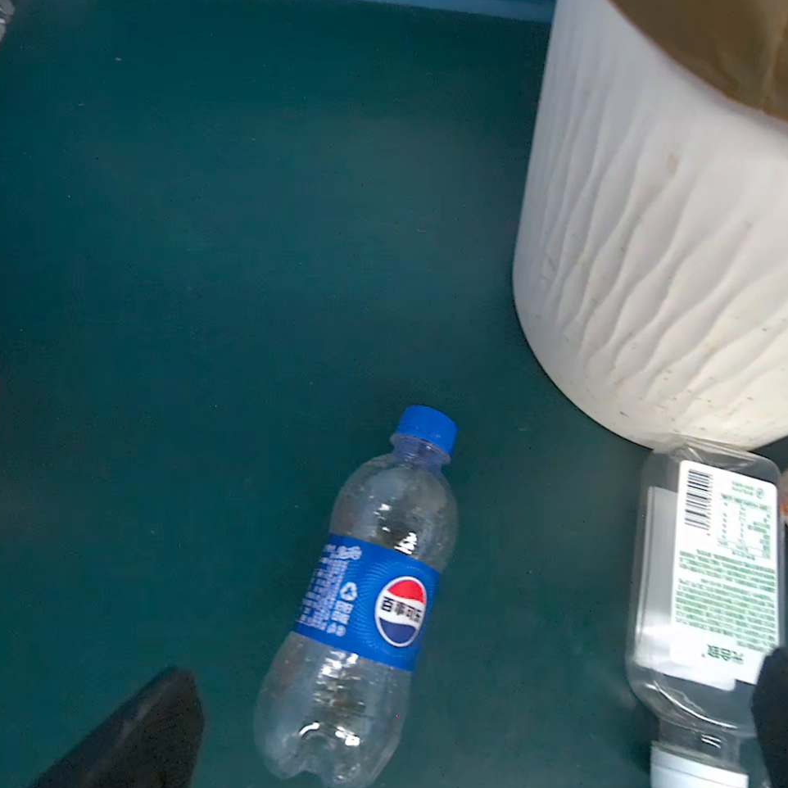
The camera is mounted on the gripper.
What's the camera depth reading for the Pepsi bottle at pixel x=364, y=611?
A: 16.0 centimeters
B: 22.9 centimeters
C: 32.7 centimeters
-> B
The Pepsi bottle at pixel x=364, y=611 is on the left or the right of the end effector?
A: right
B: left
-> B
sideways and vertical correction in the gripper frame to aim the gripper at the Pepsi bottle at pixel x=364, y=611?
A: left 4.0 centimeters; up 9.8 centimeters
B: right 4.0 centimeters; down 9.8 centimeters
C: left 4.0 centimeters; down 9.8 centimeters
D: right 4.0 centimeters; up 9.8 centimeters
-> C
